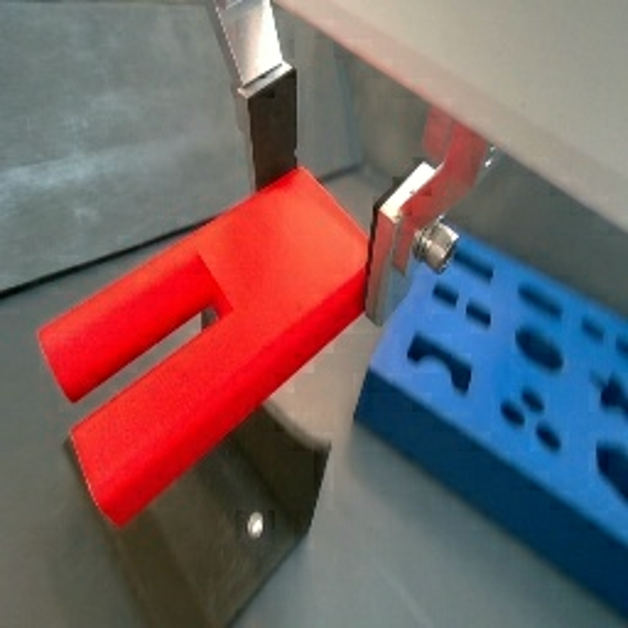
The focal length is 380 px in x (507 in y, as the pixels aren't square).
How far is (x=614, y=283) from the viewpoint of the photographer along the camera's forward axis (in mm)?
452

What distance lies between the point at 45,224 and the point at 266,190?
0.307 m

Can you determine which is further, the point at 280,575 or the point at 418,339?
the point at 418,339

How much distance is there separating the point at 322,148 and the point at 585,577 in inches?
19.34

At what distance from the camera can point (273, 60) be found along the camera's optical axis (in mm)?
142

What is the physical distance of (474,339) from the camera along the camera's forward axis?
0.335 metres

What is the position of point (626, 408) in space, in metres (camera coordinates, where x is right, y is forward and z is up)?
(0.278, 0.330, -0.062)

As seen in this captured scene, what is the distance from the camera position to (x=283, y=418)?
24.0cm

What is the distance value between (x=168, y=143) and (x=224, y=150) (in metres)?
0.071

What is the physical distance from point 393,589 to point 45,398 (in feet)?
0.889

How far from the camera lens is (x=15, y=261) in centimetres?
33.9

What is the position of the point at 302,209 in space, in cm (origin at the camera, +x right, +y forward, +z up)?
(-0.1, 14.6, 3.0)

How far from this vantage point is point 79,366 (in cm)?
11.9

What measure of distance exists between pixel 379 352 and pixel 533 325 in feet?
0.560

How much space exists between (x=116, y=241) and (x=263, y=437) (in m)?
0.245

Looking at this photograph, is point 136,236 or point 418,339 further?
point 136,236

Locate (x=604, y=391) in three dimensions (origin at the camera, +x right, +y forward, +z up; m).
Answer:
(0.265, 0.337, -0.052)

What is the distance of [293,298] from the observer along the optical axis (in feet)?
0.416

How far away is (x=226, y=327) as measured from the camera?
12.1 centimetres

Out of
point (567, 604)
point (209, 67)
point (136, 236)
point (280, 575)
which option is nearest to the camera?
point (280, 575)

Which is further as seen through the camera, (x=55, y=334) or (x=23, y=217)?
(x=23, y=217)

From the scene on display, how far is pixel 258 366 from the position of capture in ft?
0.385

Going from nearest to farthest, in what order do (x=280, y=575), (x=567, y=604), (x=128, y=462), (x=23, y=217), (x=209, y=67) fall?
(x=128, y=462)
(x=280, y=575)
(x=567, y=604)
(x=23, y=217)
(x=209, y=67)
